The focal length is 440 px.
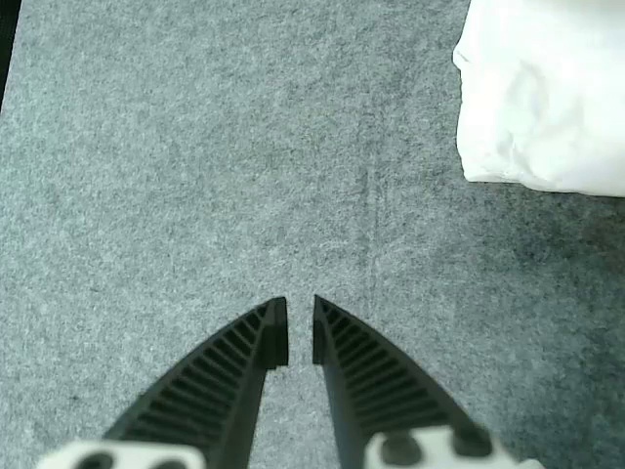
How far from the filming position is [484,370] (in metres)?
0.221

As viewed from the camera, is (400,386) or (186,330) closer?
(400,386)

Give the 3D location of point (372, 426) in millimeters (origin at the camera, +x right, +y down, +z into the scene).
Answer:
(12, 36, 83)

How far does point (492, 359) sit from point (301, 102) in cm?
19.2

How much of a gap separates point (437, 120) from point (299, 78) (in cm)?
9.9

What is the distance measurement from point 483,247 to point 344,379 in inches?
6.35

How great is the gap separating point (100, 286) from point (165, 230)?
0.072 metres

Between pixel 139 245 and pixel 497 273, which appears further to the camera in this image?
pixel 139 245

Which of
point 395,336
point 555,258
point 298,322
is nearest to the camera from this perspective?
point 555,258

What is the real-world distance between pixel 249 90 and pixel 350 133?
0.282 feet

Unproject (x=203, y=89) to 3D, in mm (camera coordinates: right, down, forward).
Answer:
(-79, -108, 328)

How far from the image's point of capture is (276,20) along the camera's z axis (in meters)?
0.313

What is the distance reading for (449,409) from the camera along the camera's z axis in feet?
0.280

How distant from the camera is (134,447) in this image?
0.076 m

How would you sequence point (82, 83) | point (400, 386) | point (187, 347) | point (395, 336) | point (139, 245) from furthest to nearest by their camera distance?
1. point (82, 83)
2. point (139, 245)
3. point (187, 347)
4. point (395, 336)
5. point (400, 386)

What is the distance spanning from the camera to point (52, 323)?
35.1cm

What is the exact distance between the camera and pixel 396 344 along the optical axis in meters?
0.242

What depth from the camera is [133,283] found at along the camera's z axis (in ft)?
1.063

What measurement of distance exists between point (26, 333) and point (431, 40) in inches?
14.72

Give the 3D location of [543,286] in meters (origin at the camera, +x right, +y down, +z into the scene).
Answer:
(0.115, 0.025, 0.219)

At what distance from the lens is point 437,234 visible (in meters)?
0.243

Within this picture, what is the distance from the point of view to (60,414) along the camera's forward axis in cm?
33.1
